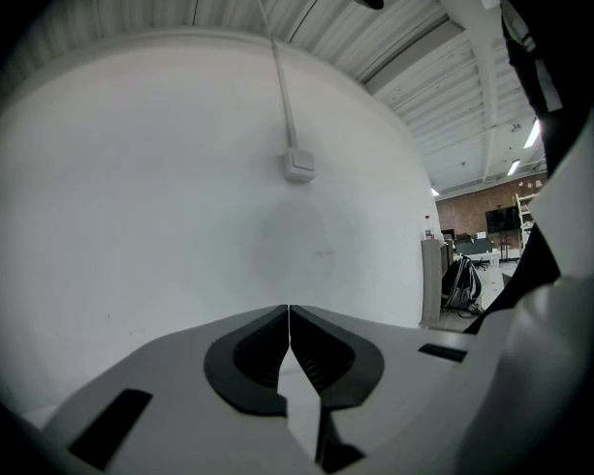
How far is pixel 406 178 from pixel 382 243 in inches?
26.61

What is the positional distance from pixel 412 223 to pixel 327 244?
2.443ft

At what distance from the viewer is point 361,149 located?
60.0cm

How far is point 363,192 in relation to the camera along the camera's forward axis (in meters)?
0.55

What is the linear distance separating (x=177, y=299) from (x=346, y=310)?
1.506 feet

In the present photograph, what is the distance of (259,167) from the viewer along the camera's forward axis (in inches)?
13.58

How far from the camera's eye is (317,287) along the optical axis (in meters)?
0.39

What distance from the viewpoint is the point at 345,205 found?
482mm

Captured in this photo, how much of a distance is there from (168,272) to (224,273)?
11.4 cm

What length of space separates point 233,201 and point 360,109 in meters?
1.01

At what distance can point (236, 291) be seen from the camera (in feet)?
0.95

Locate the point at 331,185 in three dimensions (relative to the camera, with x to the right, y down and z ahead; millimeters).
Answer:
(116, -173, 462)

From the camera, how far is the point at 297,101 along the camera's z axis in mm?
447

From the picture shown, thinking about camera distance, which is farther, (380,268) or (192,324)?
(380,268)

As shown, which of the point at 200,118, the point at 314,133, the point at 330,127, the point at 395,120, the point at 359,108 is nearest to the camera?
the point at 200,118

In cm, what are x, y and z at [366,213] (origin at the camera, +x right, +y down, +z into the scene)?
(27.3, -9.4, 53.9)

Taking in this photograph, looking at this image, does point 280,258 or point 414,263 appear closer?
point 280,258

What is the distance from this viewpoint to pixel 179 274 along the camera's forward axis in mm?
235

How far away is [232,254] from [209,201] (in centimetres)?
12.6

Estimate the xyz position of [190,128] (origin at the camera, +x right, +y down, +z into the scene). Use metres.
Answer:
(-0.266, -0.276, 0.262)

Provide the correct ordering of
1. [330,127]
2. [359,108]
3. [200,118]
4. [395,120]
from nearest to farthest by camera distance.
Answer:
[200,118], [330,127], [359,108], [395,120]

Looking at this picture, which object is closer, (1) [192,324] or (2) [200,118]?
(1) [192,324]

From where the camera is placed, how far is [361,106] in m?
0.73
